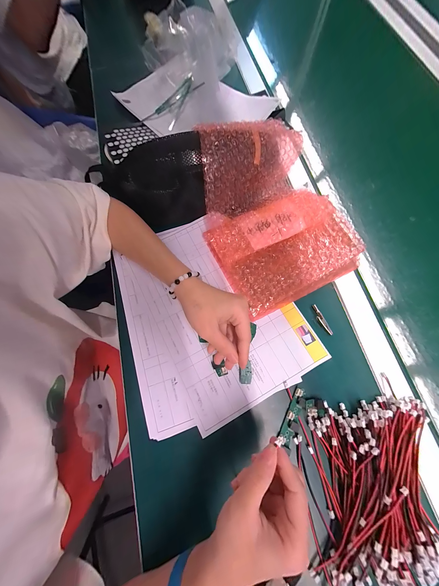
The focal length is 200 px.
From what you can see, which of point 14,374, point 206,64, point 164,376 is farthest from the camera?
point 206,64

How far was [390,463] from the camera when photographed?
23.3 centimetres

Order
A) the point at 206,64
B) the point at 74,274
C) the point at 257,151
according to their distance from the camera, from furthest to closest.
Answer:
the point at 206,64 > the point at 257,151 > the point at 74,274

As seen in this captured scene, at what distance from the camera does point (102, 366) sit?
1.184ft

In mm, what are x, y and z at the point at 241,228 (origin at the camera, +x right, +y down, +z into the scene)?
(34, -101, 315)

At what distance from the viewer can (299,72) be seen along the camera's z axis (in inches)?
40.30

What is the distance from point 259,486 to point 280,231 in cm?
30.2

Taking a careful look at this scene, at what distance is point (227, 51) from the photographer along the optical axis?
0.439 m

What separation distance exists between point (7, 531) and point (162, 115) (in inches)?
25.06

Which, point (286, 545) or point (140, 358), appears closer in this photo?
point (286, 545)

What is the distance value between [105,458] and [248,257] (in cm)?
36.6

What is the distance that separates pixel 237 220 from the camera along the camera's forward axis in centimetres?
32.6

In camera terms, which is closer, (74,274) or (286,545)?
(286,545)

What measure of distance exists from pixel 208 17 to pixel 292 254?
462 millimetres

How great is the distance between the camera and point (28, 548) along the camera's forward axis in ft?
0.549

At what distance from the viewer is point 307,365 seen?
291 millimetres

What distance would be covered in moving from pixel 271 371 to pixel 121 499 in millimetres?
1028

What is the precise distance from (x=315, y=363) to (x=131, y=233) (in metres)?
0.311

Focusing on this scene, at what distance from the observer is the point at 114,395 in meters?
0.372

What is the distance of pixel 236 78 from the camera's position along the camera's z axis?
0.526 metres

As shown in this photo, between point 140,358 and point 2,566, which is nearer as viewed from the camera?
point 2,566

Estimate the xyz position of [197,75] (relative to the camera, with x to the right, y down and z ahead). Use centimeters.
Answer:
(-4.8, -46.9, 43.6)

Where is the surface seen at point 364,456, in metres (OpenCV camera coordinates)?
(0.170, 0.191, 0.236)
